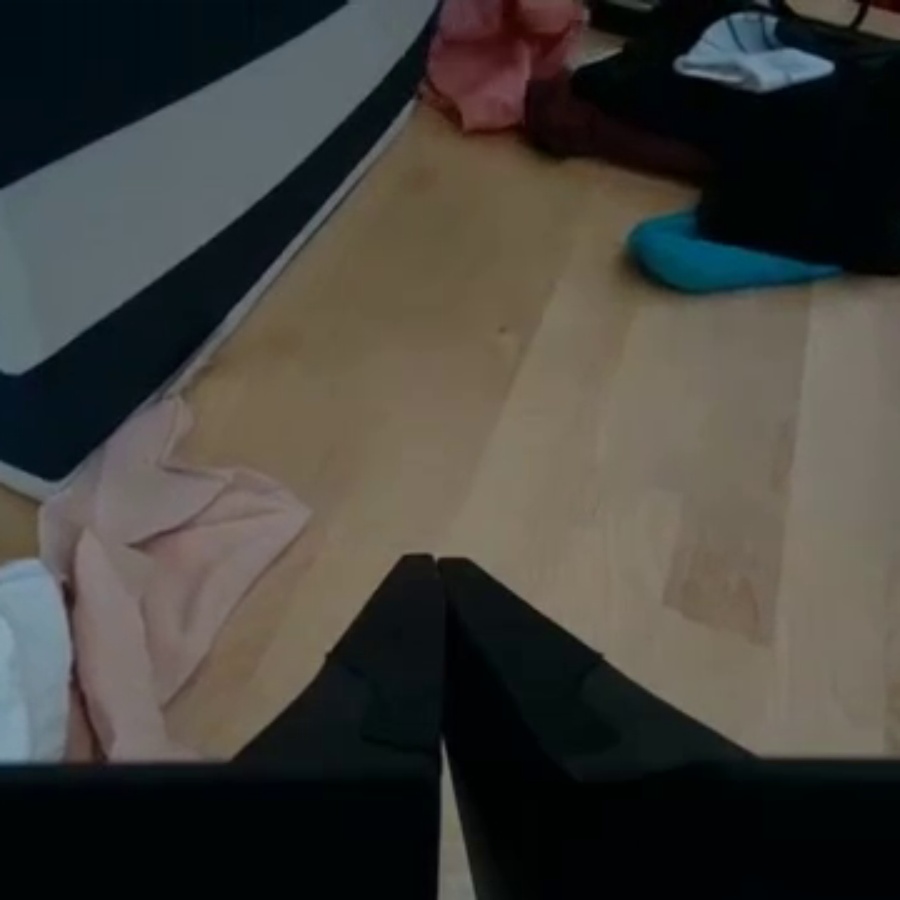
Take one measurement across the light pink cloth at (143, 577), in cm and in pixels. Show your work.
Real size ~ 7.3 cm
Edges: (40, 527), (227, 618)
Apparent size = sqrt((227 - 40)**2 + (618 - 527)**2) = 208 px
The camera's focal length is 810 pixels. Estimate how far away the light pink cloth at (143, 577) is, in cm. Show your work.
Distance from the camera = focal length * real size / apparent size = 810 * 7.3 / 208 = 28.4 cm
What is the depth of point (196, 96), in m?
0.245
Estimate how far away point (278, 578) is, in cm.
30.5
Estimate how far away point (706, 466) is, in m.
0.360
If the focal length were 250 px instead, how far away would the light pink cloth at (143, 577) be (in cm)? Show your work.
Distance from the camera = focal length * real size / apparent size = 250 * 7.3 / 208 = 8.8 cm
